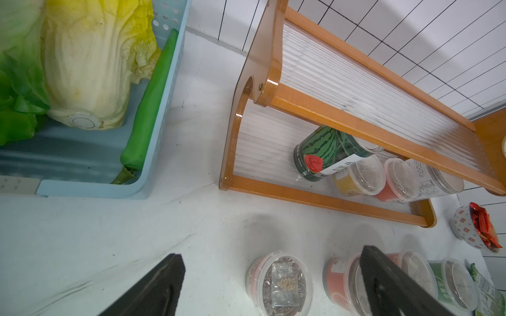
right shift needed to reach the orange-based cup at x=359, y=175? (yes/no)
Yes

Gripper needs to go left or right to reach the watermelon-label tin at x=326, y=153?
right

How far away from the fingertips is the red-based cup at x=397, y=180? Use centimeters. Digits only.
34.3

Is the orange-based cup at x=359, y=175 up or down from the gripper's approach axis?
down

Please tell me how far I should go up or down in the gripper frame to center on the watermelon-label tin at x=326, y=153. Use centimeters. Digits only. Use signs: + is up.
-2.0

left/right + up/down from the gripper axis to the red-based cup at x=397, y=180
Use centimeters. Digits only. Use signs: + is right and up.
[25.4, -9.4]

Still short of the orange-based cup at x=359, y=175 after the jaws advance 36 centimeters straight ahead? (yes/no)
No

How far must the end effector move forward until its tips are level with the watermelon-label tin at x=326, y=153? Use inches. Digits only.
6.5

